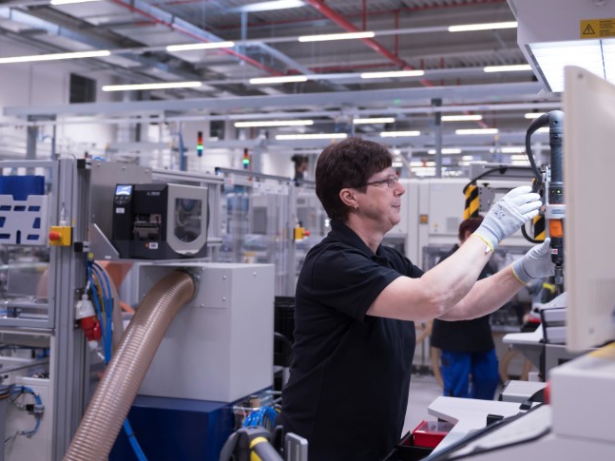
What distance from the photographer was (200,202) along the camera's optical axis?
3254 mm

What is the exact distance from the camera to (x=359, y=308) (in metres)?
1.68

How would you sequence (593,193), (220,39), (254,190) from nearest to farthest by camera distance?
(593,193)
(254,190)
(220,39)

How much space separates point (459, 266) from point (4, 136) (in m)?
10.0

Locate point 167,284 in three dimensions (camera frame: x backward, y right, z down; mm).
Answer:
(-3056, -613, 238)

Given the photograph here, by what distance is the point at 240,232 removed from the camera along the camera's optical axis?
6.68m

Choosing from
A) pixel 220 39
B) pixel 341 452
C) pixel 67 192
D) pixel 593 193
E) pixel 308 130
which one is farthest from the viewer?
pixel 308 130

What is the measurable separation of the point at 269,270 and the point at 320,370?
1.75 m

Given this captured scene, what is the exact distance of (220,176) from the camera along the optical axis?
416 centimetres

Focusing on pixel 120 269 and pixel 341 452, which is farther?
pixel 120 269

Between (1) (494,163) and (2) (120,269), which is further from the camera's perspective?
(2) (120,269)

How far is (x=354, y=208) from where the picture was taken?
192 centimetres

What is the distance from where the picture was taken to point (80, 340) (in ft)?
9.71

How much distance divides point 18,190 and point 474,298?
6.98 feet

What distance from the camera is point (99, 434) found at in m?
2.54

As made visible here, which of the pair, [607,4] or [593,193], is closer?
[593,193]

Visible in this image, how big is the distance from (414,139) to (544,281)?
3952mm

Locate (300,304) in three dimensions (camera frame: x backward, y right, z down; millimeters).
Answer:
(-1897, -18, 203)

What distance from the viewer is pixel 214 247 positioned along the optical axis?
4.08 meters

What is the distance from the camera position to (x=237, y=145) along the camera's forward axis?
10.0 metres

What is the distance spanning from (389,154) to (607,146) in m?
1.01

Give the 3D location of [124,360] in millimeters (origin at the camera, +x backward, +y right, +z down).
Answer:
(-2730, -718, 510)

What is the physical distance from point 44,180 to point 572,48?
2.30 meters
